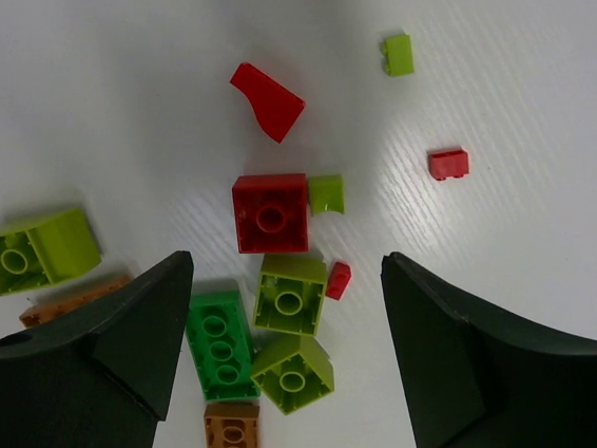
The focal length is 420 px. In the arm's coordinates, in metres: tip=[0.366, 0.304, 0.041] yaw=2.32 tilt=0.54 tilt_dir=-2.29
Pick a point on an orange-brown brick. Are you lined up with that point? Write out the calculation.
Orange-brown brick: at (230, 422)
Spot straight below the gripper: (291, 220)
Offset right in the picture ≈ -0.036 m
Offset up in the picture ≈ -0.133 m
Picture right, in the arm's axes = (cos(yaw), sin(yaw)) = (cos(2.32), sin(2.32)) = (-0.681, 0.732)
Picture up, in the arm's axes = (-sin(yaw), cos(yaw)) = (-0.732, -0.681)
Move = offset right × picture right + offset up × picture up = -0.036 × (-0.681, 0.732) + (-0.133) × (-0.732, -0.681) = (0.122, 0.064) m
Goal = tip + move = (0.366, 0.304) + (0.122, 0.064) = (0.488, 0.368) m
Distance to move = √(0.122² + 0.064²) = 0.138 m
Lined up (within 0.02 m)? 0.138 ≥ 0.02, so no
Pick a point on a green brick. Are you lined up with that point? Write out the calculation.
Green brick: at (31, 253)
Spot straight below the gripper: (291, 220)
Offset right in the picture ≈ -0.127 m
Offset up in the picture ≈ -0.021 m
Picture right, in the arm's axes = (cos(yaw), sin(yaw)) = (cos(2.32), sin(2.32)) = (-0.681, 0.732)
Picture up, in the arm's axes = (-sin(yaw), cos(yaw)) = (-0.732, -0.681)
Move = offset right × picture right + offset up × picture up = -0.127 × (-0.681, 0.732) + (-0.021) × (-0.732, -0.681) = (0.102, -0.079) m
Goal = tip + move = (0.366, 0.304) + (0.102, -0.079) = (0.468, 0.225) m
Distance to move = √(0.102² + (-0.079)²) = 0.129 m
Lined up (within 0.02 m)? 0.129 ≥ 0.02, so no
